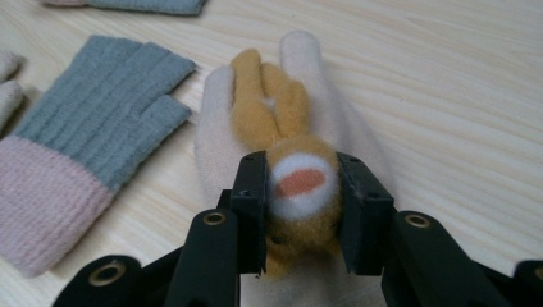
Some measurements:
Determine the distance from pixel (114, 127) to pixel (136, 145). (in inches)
0.9 inches.

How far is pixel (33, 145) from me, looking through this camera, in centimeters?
16.3 centimeters.

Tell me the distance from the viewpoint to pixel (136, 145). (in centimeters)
16.0 centimeters.

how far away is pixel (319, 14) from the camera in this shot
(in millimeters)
215 millimeters.

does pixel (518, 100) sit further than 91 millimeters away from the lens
Yes.

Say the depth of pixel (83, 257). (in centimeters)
14.9 centimeters.

